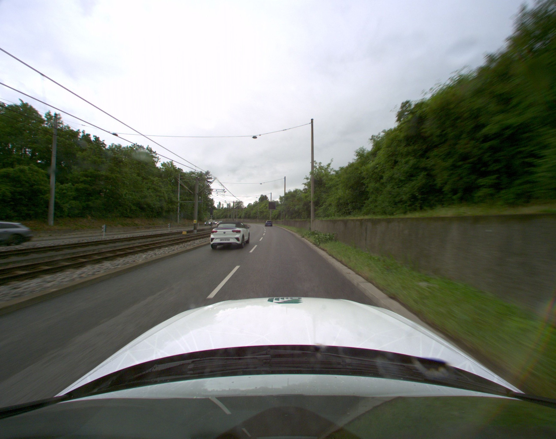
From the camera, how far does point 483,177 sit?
231 inches

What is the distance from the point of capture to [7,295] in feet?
13.5

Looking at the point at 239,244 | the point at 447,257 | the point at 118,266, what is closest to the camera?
the point at 447,257

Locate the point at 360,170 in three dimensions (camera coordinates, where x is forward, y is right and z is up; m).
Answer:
(10.78, 4.09, 2.43)

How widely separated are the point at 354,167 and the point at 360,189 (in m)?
1.27

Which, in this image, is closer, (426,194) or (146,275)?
(146,275)

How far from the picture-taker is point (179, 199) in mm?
50753

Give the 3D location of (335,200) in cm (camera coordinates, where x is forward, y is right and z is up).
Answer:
(1547, 399, 133)

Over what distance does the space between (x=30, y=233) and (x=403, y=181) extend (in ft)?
66.9

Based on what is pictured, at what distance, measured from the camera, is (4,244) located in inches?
449

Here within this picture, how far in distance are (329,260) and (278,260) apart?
1.88 meters

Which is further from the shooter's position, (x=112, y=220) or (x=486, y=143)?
(x=112, y=220)

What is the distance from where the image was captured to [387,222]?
6657 mm

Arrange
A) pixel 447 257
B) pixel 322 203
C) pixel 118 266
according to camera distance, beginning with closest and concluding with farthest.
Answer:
pixel 447 257 < pixel 118 266 < pixel 322 203

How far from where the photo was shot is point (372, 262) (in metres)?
6.07

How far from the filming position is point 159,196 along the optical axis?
133ft

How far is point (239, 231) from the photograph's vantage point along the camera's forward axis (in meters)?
10.9

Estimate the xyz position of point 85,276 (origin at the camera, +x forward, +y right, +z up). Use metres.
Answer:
(5.57, -5.26, -1.54)

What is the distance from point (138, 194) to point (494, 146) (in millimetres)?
41764

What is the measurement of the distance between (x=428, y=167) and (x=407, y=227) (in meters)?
2.04

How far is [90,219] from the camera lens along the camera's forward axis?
26.3 meters

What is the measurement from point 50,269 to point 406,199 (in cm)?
1181

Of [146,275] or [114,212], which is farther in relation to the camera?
[114,212]
